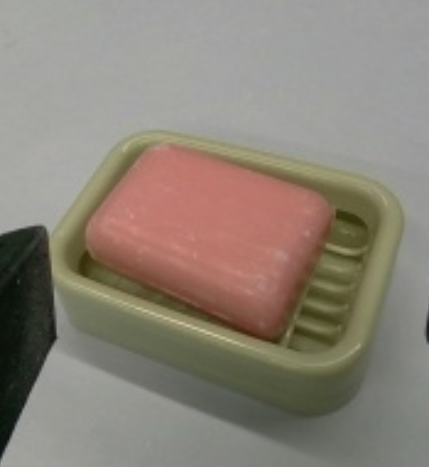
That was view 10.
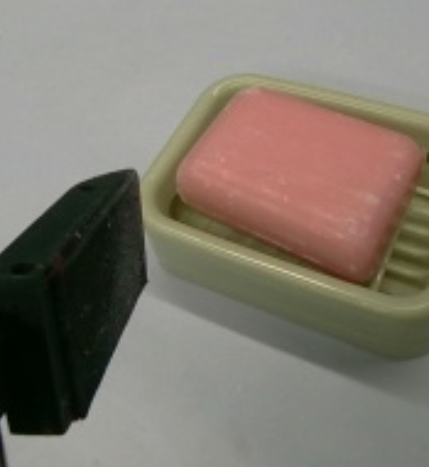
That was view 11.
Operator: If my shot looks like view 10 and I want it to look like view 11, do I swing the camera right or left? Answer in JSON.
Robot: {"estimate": "left"}
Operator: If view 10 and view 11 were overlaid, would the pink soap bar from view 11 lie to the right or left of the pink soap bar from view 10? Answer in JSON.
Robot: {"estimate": "right"}
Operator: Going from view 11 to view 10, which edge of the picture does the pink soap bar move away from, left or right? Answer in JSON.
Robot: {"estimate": "right"}
